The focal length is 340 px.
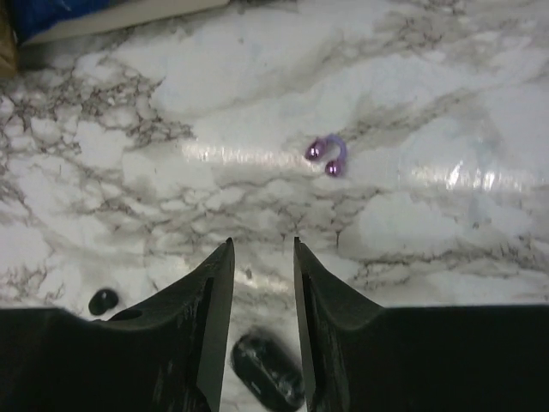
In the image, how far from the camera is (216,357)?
0.11m

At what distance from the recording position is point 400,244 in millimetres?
232

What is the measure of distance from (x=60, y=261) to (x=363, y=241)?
11.44 inches

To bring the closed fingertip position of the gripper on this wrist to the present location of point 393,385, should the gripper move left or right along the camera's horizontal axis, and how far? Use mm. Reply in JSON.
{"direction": "right", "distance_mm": 20}

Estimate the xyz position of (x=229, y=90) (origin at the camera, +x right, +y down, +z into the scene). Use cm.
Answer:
(-3.7, -9.1, 26.2)

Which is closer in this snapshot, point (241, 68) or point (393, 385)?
point (393, 385)

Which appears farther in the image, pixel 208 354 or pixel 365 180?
pixel 365 180

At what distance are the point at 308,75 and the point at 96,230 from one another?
9.22 inches

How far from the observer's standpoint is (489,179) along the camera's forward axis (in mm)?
212

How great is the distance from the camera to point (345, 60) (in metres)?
0.23

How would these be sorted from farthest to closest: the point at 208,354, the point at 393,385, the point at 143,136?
1. the point at 143,136
2. the point at 208,354
3. the point at 393,385

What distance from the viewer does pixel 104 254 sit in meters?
0.31

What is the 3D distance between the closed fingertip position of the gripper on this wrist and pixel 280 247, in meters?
0.11

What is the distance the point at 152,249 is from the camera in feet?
0.97

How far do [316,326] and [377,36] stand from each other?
21.2 centimetres

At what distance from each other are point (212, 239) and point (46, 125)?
0.670 ft

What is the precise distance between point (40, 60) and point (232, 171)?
0.23m

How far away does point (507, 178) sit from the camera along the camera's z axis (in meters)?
0.21

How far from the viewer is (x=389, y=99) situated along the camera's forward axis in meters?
0.23

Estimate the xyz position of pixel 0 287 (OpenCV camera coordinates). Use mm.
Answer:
(-297, 85, 358)

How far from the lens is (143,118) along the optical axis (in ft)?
0.94

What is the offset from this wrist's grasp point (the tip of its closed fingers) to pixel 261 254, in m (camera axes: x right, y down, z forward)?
(-0.006, 0.017, 0.115)

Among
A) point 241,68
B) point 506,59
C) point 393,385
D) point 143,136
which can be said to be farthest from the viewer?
point 143,136

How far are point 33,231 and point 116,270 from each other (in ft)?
0.36

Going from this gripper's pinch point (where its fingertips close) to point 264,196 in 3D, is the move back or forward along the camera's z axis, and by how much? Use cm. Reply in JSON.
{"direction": "forward", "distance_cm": 11.0}

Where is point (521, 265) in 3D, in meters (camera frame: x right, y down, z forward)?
(0.155, 0.037, 0.210)

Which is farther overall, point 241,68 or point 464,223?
point 241,68
